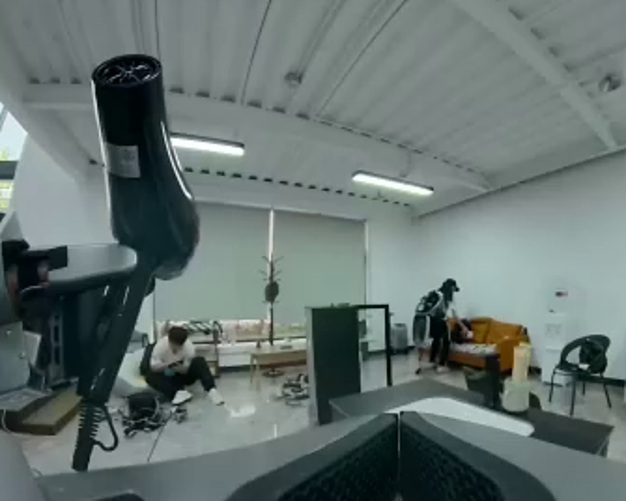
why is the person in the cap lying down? The person in the cap is actually standing, leaning a bit toward the sofa.
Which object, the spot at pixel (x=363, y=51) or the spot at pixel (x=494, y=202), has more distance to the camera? the spot at pixel (x=494, y=202)
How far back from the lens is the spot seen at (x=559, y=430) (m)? 0.45 metres
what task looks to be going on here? Probably handling a hair dryer
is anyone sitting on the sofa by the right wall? No, nobody's sitting on it
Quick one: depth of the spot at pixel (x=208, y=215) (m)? 4.53 metres
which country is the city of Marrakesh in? Morocco
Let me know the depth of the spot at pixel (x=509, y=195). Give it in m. 3.33 metres
